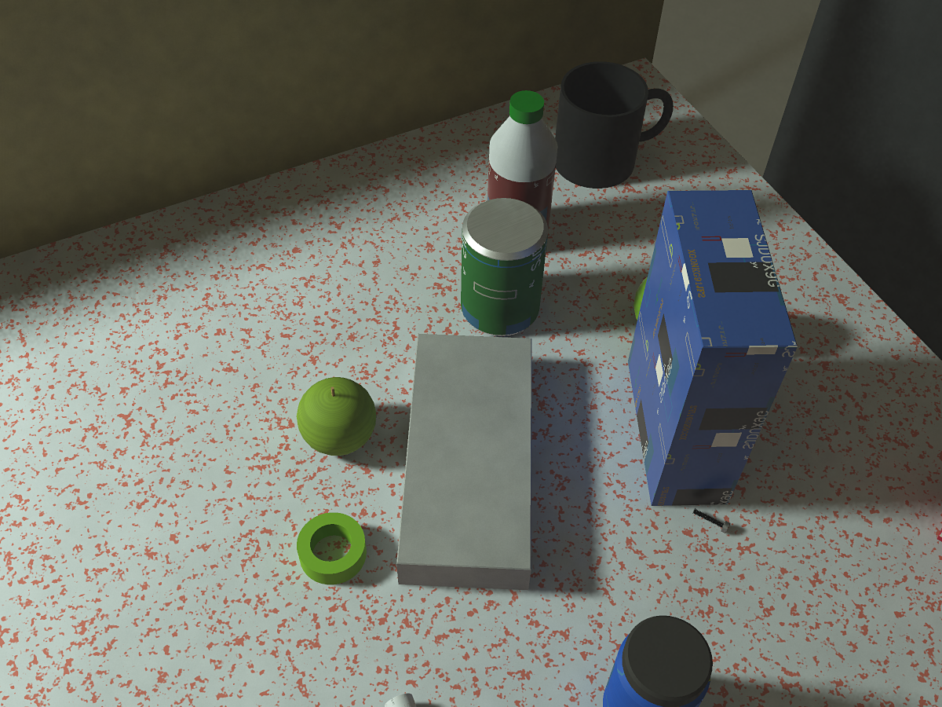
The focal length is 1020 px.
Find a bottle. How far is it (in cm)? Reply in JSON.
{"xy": [523, 155], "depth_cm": 90.6}
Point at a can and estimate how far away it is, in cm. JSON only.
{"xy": [502, 265], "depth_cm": 86.0}
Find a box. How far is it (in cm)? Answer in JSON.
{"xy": [706, 346], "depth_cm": 66.7}
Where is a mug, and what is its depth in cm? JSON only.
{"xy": [604, 137], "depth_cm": 100.8}
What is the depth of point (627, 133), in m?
1.01
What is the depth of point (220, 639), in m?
0.76
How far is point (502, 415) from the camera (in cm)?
84.1
